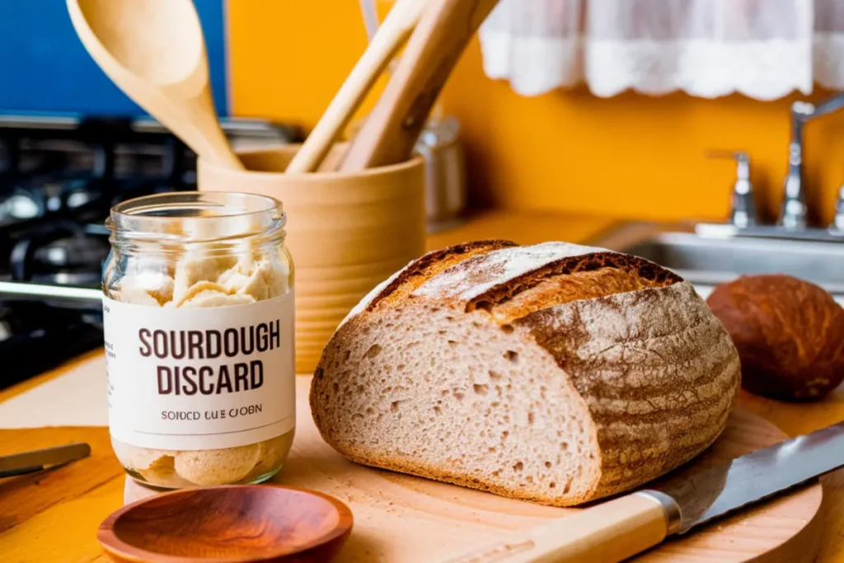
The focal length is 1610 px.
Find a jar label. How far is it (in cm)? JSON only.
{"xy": [199, 374], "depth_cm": 70.8}
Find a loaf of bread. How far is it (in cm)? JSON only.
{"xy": [529, 372], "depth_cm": 72.6}
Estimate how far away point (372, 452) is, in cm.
77.3
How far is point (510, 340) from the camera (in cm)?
72.7
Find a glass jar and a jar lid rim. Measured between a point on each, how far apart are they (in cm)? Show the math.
Glass jar: at (199, 339), depth ≈ 70.5 cm
Jar lid rim: at (196, 203), depth ≈ 77.7 cm
Gap in the image plane ≈ 6.4 cm
Depth gap = 77.7 − 70.5 = 7.2 cm
Straight-line distance = √(gap in the image plane² + depth gap²) = √(6.4² + 7.2²) = 9.6 cm
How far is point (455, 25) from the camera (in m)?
0.84
